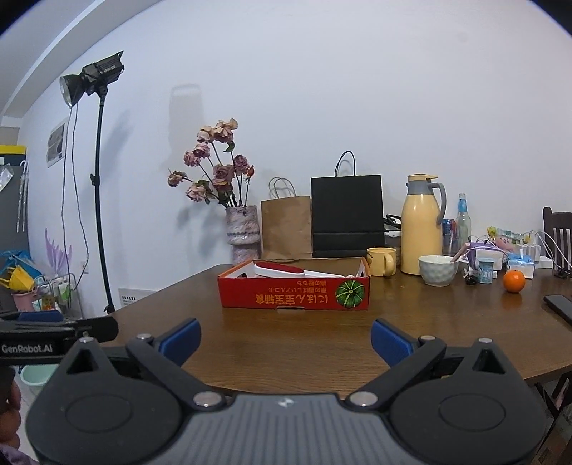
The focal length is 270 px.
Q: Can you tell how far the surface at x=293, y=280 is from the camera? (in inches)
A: 21.2 inches
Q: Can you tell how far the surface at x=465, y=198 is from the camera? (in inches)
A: 33.1 inches
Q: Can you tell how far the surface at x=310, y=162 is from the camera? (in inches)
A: 39.8 inches
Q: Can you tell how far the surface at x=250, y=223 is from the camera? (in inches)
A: 39.7 inches
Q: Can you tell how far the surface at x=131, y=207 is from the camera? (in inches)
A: 50.1 inches
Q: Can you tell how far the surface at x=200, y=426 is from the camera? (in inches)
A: 1.8 inches
